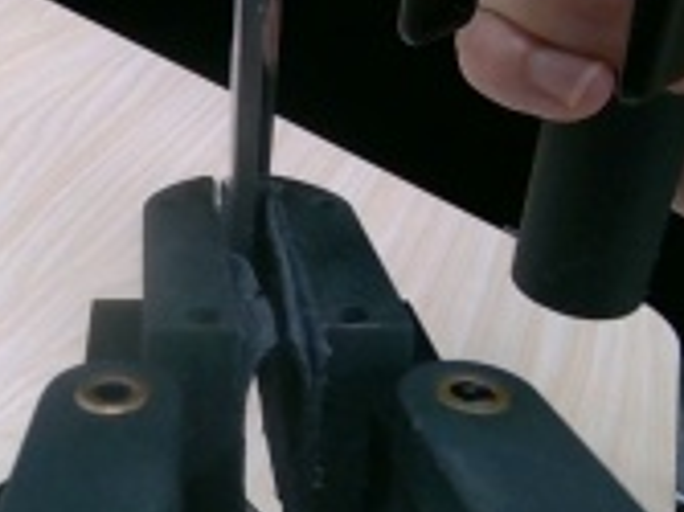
(1) Work out how far the point at (x=313, y=407) is from the camera's viewpoint.
Solution: ~8.2 cm
(2) Is the point at (x=595, y=419) further away from the camera than the point at (x=432, y=444)? Reply YES or NO.
Solution: YES
(3) Is the point at (x=550, y=292) nearer the camera than the point at (x=169, y=145) is? Reply YES or NO.
Solution: YES
